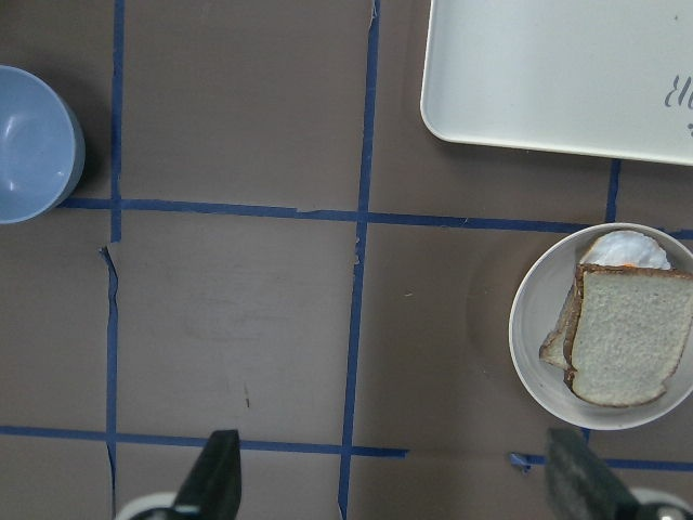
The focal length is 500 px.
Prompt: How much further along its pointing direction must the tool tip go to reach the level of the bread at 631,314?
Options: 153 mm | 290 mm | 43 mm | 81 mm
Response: 290 mm

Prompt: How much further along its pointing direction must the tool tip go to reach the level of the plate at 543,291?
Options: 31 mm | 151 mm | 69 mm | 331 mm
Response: 331 mm

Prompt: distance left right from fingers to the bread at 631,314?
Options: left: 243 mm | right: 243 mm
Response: right: 243 mm

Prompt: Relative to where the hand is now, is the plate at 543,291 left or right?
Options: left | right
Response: right

